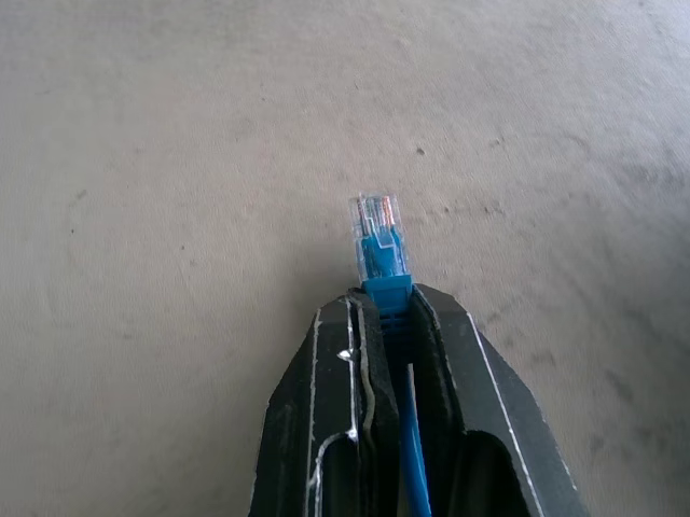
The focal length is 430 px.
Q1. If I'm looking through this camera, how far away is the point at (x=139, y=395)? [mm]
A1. roughly 97 mm

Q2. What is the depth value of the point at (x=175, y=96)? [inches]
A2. roughly 5.3 in

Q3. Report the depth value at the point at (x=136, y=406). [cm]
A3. roughly 9.6 cm

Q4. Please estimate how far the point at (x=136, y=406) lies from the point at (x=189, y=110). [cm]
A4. roughly 8.8 cm

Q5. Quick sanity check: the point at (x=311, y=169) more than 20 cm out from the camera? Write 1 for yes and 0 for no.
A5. 0

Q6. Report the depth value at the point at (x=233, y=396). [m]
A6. roughly 0.096 m

